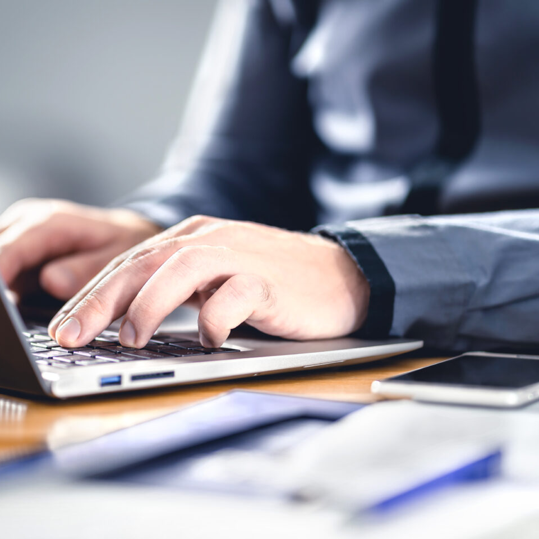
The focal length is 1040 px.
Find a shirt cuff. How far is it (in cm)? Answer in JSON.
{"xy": [372, 276], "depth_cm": 66.8}
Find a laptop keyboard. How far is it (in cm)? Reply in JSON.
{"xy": [112, 350], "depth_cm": 59.3}
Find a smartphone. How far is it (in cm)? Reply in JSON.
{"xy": [488, 380], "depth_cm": 52.9}
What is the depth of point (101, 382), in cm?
52.5
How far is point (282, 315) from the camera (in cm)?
63.9
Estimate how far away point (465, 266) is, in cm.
69.3
